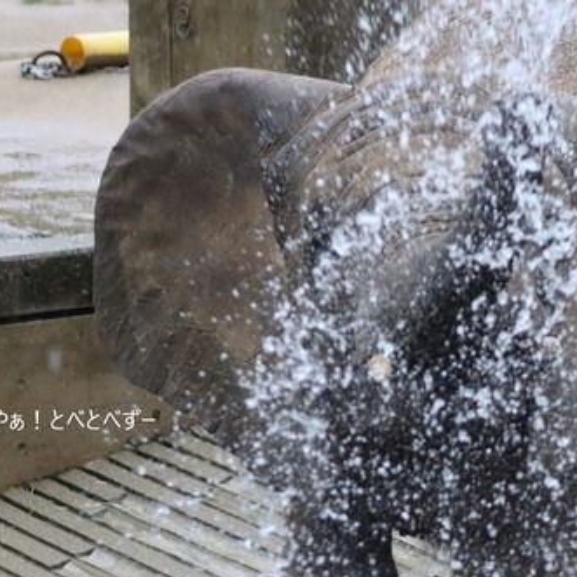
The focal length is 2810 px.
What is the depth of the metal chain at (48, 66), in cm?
1624.9
